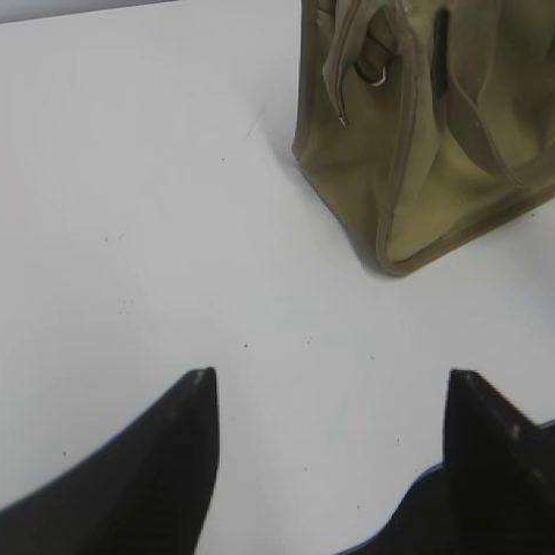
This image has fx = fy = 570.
Input: From the gripper's perspective, how far above or below its aim is the bag located at (x=448, y=116), in centimetres?
Output: Up: 2.8 centimetres
Input: Determine whether the bag located at (x=448, y=116) is positioned to the right of the gripper in the frame. Write 1 for yes and 0 for no.
Output: 1
Input: camera to the bag located at (x=448, y=116) distance pls
Give it in centimetres.
Output: 35.3 centimetres
